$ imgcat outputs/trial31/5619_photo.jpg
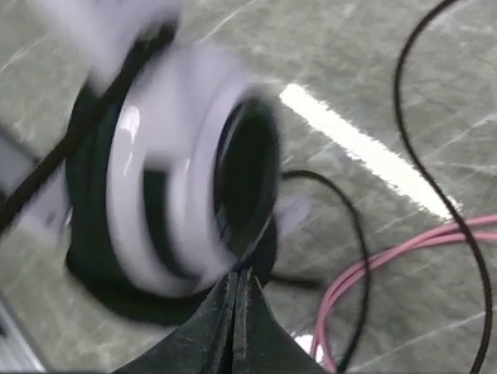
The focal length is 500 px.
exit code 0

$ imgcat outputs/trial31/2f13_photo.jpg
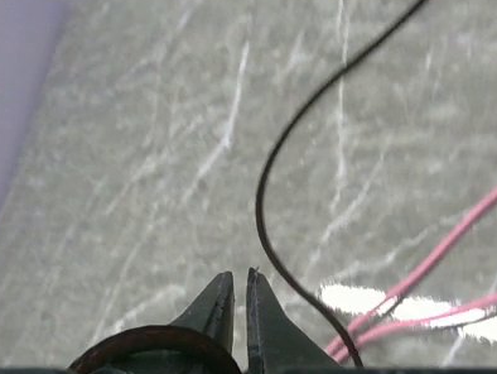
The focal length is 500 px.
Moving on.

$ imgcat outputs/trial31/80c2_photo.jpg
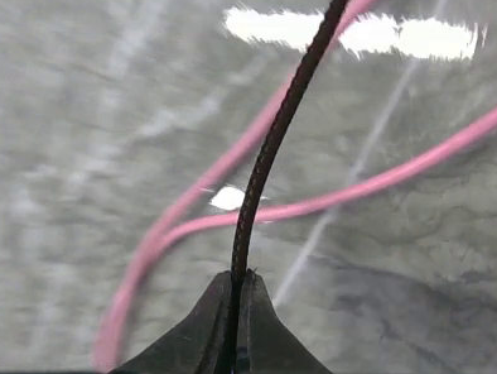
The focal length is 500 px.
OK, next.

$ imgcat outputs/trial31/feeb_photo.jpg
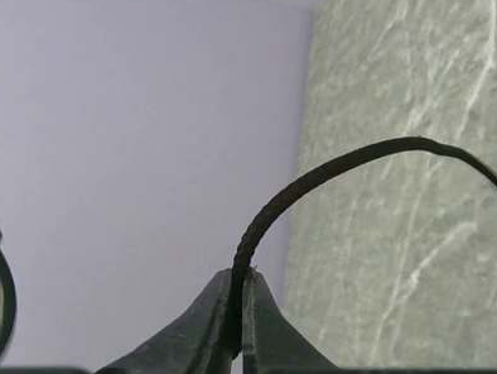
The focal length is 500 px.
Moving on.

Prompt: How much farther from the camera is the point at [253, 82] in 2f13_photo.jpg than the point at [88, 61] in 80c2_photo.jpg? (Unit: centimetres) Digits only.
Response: 21.6

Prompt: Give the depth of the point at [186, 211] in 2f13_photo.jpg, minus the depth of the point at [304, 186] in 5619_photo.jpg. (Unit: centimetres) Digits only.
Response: 7.3

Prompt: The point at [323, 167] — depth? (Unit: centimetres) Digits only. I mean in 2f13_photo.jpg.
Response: 34.5

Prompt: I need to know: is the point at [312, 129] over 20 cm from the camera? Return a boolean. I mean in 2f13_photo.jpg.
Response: True

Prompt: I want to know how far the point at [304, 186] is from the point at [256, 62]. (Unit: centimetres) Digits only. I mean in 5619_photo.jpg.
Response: 11.1

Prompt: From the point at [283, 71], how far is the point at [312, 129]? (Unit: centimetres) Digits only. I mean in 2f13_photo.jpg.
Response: 7.1

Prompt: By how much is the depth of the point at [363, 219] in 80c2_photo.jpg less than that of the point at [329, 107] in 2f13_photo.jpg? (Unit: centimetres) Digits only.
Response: 20.4

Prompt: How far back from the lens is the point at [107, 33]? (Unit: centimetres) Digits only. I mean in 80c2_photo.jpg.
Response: 20.7

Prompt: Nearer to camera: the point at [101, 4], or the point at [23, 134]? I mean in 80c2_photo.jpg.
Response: point at [101, 4]

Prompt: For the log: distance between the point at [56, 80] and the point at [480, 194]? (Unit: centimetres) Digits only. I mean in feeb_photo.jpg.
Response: 65.6

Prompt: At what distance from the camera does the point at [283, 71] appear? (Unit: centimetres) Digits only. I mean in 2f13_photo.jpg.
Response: 41.0

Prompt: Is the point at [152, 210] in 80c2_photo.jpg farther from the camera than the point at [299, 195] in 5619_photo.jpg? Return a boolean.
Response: False

